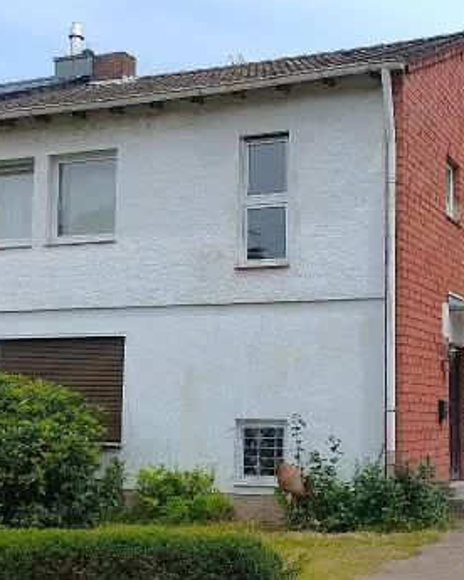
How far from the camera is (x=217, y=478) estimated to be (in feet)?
45.1

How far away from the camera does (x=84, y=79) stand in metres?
22.5

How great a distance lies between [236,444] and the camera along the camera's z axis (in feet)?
45.1

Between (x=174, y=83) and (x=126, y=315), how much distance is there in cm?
407

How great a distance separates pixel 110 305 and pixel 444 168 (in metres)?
5.33

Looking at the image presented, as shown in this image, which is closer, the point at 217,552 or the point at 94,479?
the point at 217,552

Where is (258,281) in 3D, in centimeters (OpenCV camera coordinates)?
(35, -11, 1382)

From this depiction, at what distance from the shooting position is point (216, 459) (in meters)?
13.8

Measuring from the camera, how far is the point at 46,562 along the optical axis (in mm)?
8323

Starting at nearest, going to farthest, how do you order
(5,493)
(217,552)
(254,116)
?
(217,552)
(5,493)
(254,116)

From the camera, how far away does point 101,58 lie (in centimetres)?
2286

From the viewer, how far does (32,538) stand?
855 centimetres

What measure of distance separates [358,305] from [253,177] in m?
2.44

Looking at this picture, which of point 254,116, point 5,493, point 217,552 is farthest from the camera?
point 254,116

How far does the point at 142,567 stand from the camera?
26.2ft

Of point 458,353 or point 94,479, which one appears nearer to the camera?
point 94,479

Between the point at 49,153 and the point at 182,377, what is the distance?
4.05 m

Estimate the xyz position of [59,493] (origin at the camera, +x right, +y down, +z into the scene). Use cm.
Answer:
(-199, 235, 1217)

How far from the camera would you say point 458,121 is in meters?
16.3

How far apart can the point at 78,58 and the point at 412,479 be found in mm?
14025

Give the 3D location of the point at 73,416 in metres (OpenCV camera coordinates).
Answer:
(-1.92, 1.53, 12.76)

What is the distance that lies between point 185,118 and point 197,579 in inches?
323

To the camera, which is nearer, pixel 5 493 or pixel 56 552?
pixel 56 552
